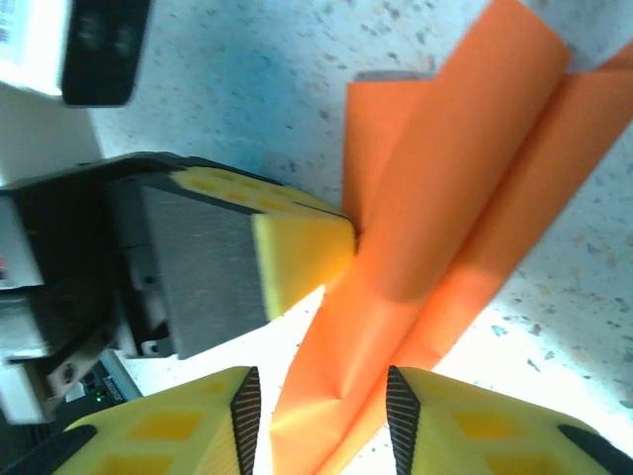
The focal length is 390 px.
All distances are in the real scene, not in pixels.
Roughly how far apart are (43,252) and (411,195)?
95 millimetres

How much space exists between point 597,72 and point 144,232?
0.401 ft

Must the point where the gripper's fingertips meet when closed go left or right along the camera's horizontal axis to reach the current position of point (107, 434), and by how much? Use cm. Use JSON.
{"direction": "left", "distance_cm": 3.4}

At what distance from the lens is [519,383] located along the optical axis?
108 mm

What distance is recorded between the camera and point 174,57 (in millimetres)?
216

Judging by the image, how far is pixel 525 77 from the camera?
0.083 m

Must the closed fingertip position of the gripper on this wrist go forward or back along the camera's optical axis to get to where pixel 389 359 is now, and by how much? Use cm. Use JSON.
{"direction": "forward", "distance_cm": 3.5}

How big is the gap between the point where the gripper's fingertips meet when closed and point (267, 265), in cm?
3.9

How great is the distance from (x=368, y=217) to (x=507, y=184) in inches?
1.80

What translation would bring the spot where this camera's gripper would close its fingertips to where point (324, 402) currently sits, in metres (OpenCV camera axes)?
(0.001, 0.021, 0.040)

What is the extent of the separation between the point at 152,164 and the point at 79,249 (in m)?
0.040

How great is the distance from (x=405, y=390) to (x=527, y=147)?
0.064 m

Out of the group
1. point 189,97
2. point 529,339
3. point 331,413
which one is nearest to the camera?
point 529,339

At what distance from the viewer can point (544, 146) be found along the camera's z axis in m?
0.090

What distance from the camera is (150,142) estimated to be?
0.257 metres

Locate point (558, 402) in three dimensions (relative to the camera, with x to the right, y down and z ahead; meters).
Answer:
(0.063, 0.042, 0.101)

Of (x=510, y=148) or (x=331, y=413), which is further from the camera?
(x=331, y=413)

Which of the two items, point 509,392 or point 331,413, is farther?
point 331,413

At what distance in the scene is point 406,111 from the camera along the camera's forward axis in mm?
116

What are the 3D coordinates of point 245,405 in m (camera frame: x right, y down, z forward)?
(-0.015, 0.034, 0.080)

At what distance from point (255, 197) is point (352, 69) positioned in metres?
0.054

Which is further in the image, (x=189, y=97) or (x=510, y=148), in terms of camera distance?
(x=189, y=97)

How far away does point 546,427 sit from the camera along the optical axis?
0.061 meters

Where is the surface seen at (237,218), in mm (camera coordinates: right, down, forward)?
(-23, -7, 110)

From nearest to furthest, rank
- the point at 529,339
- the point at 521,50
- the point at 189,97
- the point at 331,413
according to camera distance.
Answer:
the point at 521,50, the point at 529,339, the point at 331,413, the point at 189,97

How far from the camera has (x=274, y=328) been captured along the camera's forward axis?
18.9 centimetres

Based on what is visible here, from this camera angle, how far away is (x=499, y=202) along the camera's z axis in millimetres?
99
